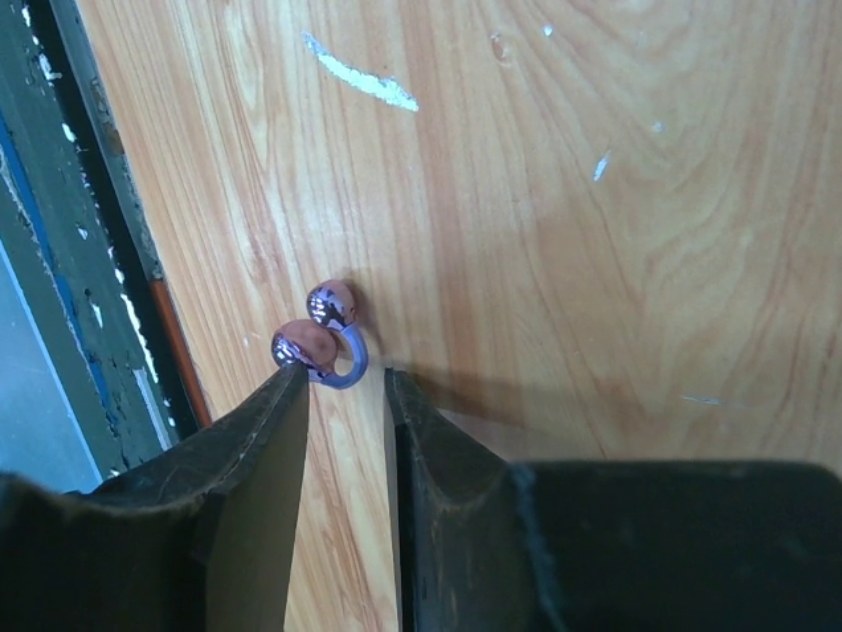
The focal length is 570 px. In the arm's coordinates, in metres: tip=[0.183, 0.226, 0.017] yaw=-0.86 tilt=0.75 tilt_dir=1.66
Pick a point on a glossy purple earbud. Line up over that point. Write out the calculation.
Glossy purple earbud: at (305, 341)
Spot straight below the gripper: (358, 370)
Offset right in the image: about -0.011 m
Offset up in the image: about 0.008 m
Image right, in the arm's axes = (cos(yaw), sin(yaw)) = (cos(-0.86), sin(-0.86)) = (0.652, -0.758)
Image up, in the arm's axes = (-sin(yaw), cos(yaw)) = (0.758, 0.652)
Move = offset right * image right + offset up * image up = -0.011 * (0.652, -0.758) + 0.008 * (0.758, 0.652) = (-0.001, 0.014) m
Goal = tip + move = (0.183, 0.226) + (-0.001, 0.014) = (0.182, 0.240) m
Distance to move = sqrt((-0.001)^2 + 0.014^2) = 0.014 m
Lined up to begin with (within 0.02 m)? 0.014 < 0.02, so yes
